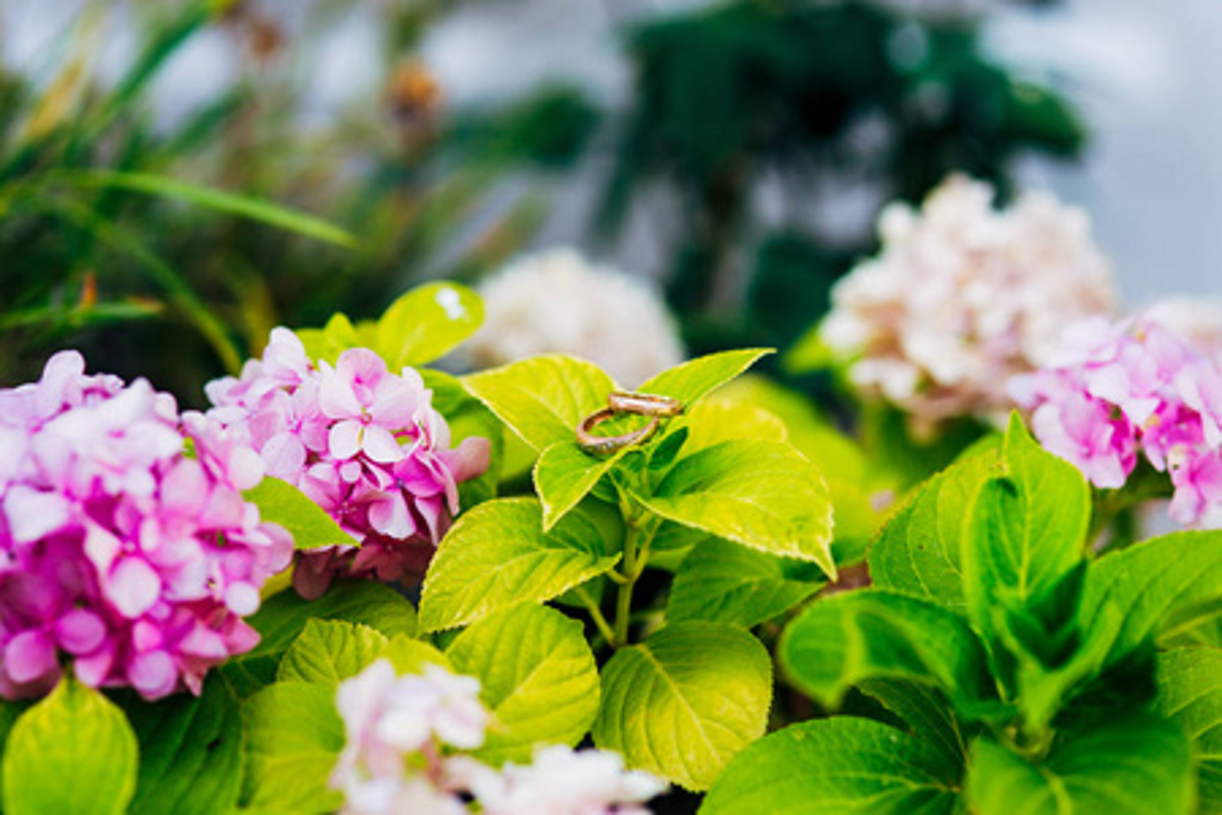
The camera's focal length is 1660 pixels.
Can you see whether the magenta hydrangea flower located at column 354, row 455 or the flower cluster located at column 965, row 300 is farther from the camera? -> That's the flower cluster.
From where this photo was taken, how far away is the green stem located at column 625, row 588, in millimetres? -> Somewhere near 472 millimetres.
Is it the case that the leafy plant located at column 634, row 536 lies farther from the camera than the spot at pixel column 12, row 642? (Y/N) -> Y.
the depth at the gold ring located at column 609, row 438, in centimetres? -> That's 44.5 centimetres.
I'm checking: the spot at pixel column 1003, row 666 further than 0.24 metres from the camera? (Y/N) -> Y.
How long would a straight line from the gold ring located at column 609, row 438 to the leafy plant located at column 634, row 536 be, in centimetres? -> Just about 3.6 centimetres.
